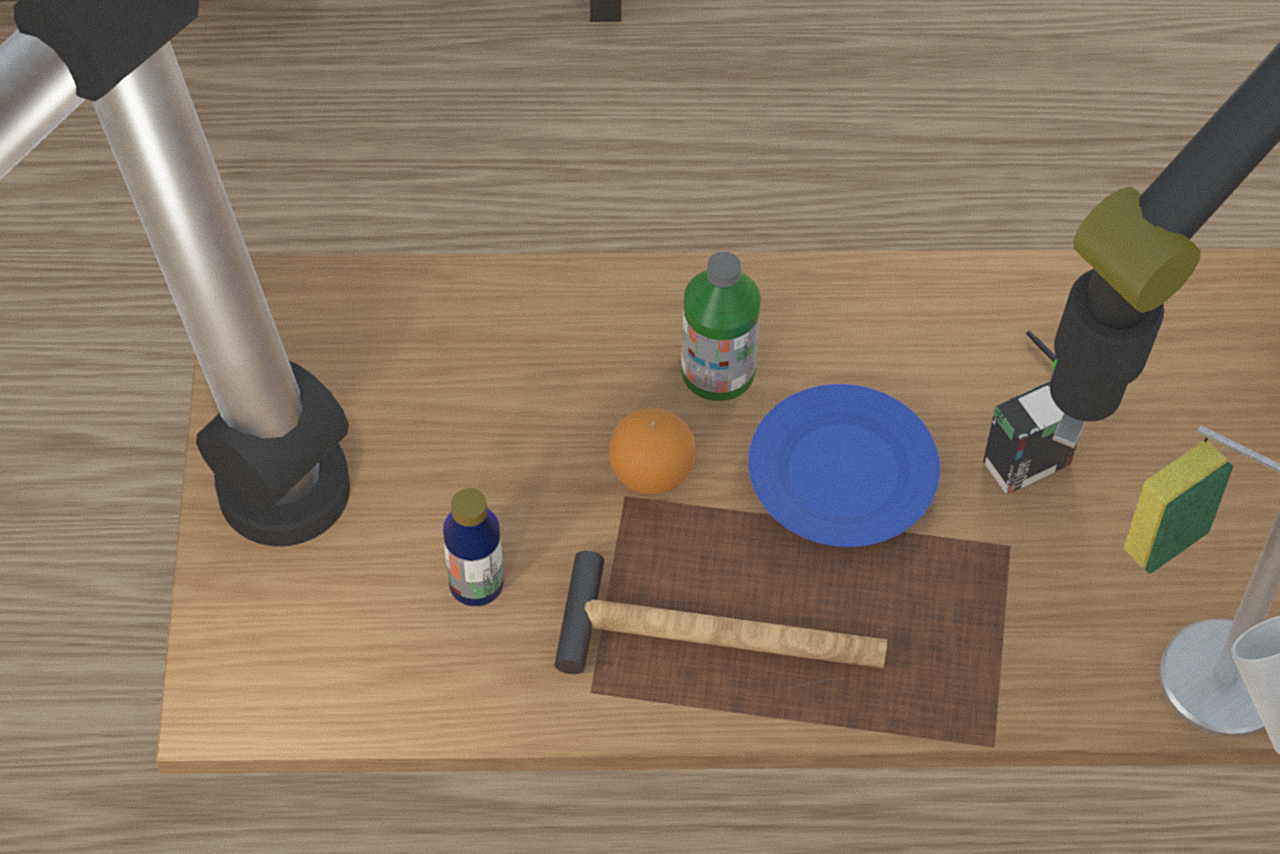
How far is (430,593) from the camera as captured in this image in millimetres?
2314

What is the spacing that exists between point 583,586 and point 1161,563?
20.31 inches

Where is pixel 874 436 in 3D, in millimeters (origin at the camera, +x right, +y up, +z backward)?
(216, -9, -2402)

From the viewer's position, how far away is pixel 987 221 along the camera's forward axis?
3609mm

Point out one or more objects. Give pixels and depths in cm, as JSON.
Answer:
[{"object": "plate", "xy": [844, 465], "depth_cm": 238.4}, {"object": "sponge", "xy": [1177, 506], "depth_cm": 197.9}]

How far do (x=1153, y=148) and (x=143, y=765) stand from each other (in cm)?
163.5

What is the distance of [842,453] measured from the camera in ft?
7.85

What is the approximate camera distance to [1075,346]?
1987 mm

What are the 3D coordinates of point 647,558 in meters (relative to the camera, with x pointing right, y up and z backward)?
(0.007, -0.118, -2.334)

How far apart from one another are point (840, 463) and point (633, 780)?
878 mm

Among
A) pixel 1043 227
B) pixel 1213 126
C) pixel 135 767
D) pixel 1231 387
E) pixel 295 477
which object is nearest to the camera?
pixel 1213 126

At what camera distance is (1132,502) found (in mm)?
2370

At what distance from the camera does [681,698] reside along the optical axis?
2.26 meters

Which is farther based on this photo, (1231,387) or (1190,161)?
(1231,387)

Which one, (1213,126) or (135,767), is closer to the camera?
(1213,126)

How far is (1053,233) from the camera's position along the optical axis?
11.808 feet

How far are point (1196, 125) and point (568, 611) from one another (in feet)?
5.78

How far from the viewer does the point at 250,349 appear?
7.080ft
